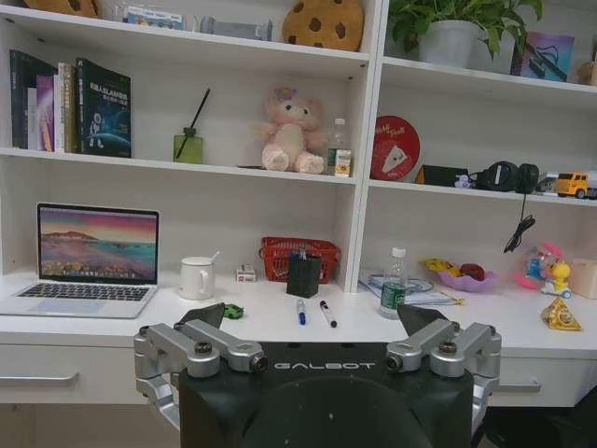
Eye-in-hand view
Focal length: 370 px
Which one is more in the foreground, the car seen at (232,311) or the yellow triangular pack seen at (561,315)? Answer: The car is closer.
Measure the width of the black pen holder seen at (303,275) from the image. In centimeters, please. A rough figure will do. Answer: Around 9 centimeters across.
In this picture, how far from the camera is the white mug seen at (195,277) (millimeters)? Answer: Looks like 890 millimeters.
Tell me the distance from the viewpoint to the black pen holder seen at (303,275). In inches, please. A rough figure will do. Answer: The camera is 39 inches from the black pen holder seen at (303,275).
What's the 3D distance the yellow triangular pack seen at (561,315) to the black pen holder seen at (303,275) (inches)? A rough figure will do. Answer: Roughly 27 inches.
